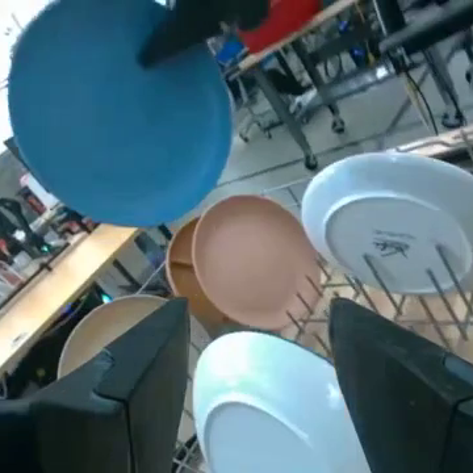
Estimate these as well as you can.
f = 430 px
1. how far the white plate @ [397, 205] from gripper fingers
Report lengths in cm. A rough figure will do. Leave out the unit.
31
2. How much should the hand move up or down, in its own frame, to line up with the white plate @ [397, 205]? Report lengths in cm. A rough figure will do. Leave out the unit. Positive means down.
4
